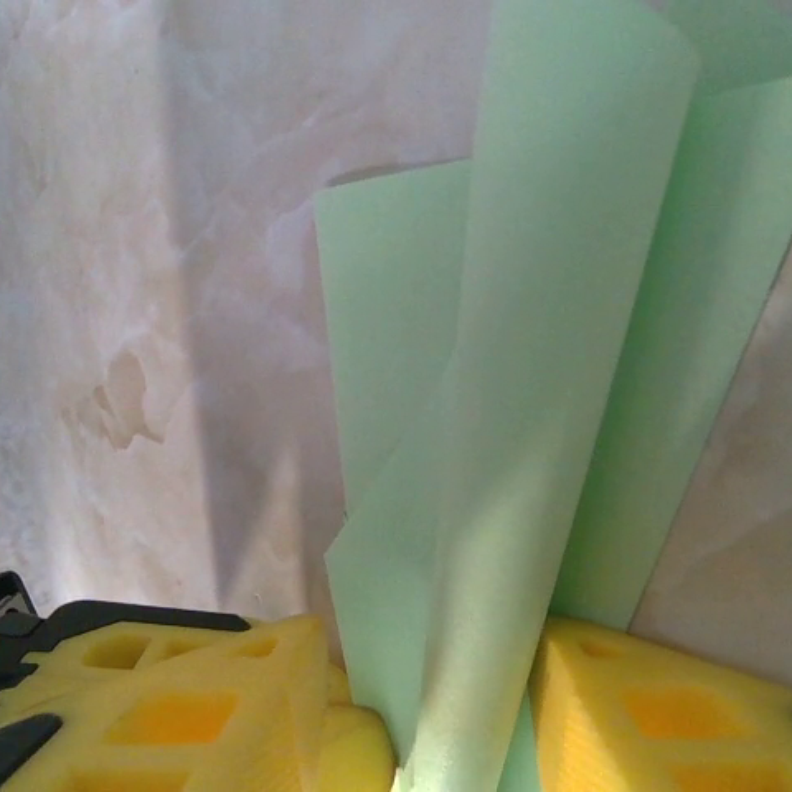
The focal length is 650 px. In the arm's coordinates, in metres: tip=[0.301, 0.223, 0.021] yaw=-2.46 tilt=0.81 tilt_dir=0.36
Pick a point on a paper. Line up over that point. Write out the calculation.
Paper: at (560, 330)
Spot straight below the gripper: (432, 648)
Gap right in the picture ≈ 0.020 m
Gap up in the picture ≈ 0.047 m
Picture right, in the arm's axes = (cos(yaw), sin(yaw)) = (cos(-2.46), sin(-2.46)) = (-0.777, -0.630)
Picture up, in the arm's axes = (-sin(yaw), cos(yaw)) = (0.630, -0.777)
Move = gap right · picture right + gap up · picture up = 0.020 · (-0.777, -0.630) + 0.047 · (0.630, -0.777) = (0.014, -0.049) m
New position = tip + move = (0.301, 0.223) + (0.014, -0.049) = (0.315, 0.174) m
Distance to move = √(0.014² + (-0.049)²) = 0.051 m
Already lined up (within 0.02 m)? 0.051 ≥ 0.02, so no
